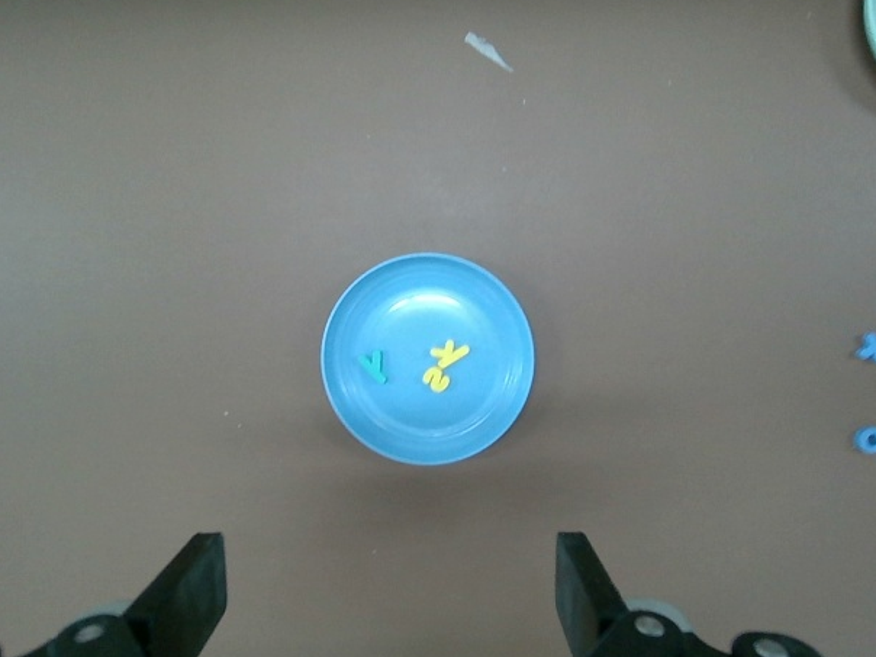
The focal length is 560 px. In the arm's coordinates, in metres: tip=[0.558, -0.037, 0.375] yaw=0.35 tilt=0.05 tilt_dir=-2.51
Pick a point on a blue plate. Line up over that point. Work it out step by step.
Blue plate: at (428, 340)
Where the gripper would land: (435, 358)
Offset right in the picture: about -0.006 m
Offset up in the picture: about 0.017 m
Picture right, in the arm's axes = (cos(yaw), sin(yaw)) = (cos(0.35), sin(0.35)) = (0.939, 0.343)
Picture up, in the arm's axes = (-sin(yaw), cos(yaw)) = (-0.343, 0.939)
Move = offset right * picture right + offset up * picture up = -0.006 * (0.939, 0.343) + 0.017 * (-0.343, 0.939) = (-0.011, 0.014) m
New position = tip + move = (0.558, -0.037) + (-0.011, 0.014) = (0.547, -0.023) m
Length of the move = sqrt((-0.011)^2 + 0.014^2) = 0.018 m
Lined up before the move (within 0.02 m)? 0.018 < 0.02, so yes
